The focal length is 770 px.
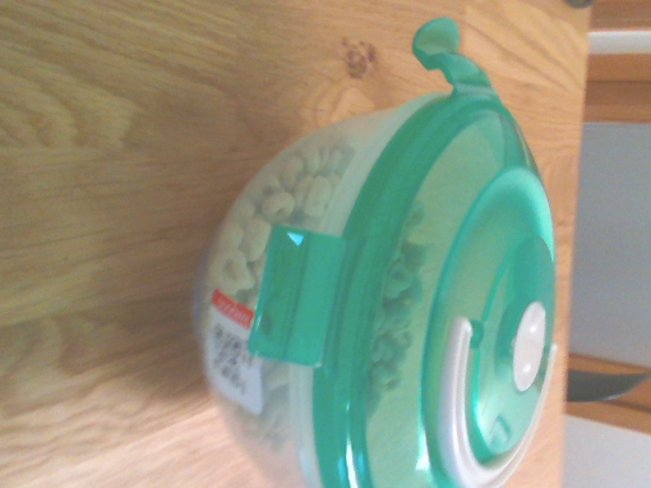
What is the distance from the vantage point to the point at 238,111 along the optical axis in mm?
306

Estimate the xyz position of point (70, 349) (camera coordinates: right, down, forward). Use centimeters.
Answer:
(-8.4, 3.5, 25.9)

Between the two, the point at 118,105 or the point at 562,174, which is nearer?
the point at 118,105

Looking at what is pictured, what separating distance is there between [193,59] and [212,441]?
0.503 feet

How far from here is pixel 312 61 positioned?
0.339 meters

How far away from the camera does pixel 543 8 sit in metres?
0.543

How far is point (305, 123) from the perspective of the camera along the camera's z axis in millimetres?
340

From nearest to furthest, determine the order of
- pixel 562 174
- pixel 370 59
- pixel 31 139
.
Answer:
pixel 31 139, pixel 370 59, pixel 562 174

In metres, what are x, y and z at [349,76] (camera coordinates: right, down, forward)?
(0.011, -0.079, 0.363)

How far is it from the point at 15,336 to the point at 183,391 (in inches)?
3.10

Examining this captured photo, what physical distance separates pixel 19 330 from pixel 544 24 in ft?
1.427

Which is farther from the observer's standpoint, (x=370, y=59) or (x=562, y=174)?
(x=562, y=174)

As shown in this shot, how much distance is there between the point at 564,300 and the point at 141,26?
1.605 feet

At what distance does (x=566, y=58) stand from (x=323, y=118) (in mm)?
318

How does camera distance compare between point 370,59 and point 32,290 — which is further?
point 370,59

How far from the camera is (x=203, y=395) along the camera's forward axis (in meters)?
0.314

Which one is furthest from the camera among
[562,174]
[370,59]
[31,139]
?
[562,174]

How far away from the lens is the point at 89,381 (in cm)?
26.7

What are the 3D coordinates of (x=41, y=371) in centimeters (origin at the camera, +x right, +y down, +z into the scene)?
(-9.1, 4.1, 25.1)

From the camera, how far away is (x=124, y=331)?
276 millimetres

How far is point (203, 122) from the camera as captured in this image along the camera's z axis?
292mm

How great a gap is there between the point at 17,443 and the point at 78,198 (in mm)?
79

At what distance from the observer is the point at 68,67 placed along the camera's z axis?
244 mm
